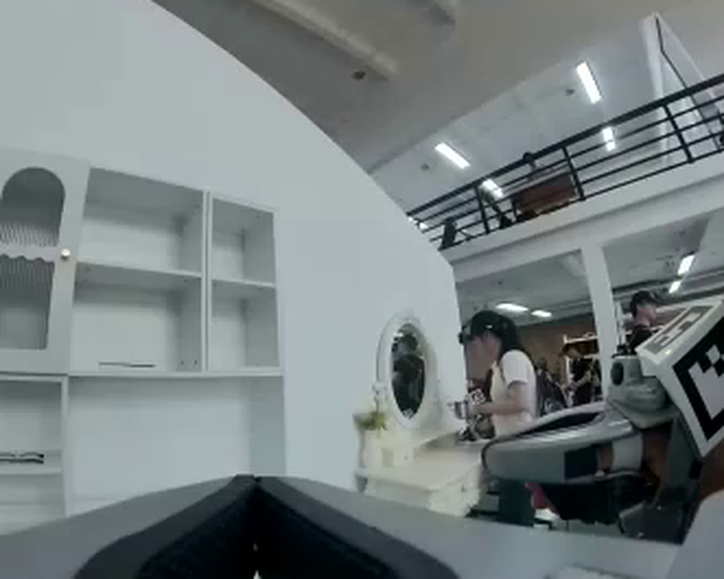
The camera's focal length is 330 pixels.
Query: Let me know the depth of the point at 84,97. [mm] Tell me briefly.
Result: The distance from the camera to the point at 84,97 is 933 millimetres.
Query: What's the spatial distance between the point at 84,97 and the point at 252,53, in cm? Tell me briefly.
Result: Straight-line distance, the point at 84,97 to the point at 252,53: 392 centimetres.
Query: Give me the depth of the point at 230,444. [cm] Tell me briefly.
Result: Measured from the camera, the point at 230,444 is 113 centimetres away.
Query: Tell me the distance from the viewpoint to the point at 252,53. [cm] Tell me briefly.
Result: Looking through the camera, the point at 252,53 is about 395 centimetres away.
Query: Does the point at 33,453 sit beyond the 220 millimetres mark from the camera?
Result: yes
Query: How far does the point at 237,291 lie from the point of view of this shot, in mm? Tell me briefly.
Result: Looking through the camera, the point at 237,291 is about 1163 millimetres away.
